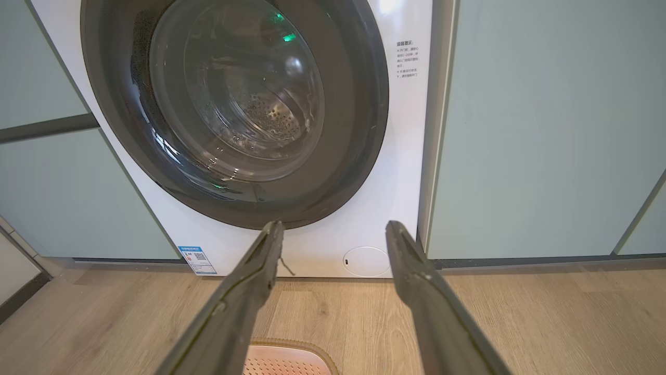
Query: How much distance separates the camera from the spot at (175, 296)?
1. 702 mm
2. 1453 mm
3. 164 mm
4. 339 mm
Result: 1. 702 mm
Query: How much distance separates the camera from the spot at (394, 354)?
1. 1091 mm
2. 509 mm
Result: 2. 509 mm
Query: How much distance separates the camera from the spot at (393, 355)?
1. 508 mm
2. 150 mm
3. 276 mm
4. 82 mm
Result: 1. 508 mm
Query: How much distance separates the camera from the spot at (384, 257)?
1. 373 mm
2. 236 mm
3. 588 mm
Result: 3. 588 mm
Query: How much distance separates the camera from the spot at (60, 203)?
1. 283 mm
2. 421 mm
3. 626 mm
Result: 3. 626 mm
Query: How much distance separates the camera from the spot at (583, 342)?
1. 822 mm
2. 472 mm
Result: 2. 472 mm
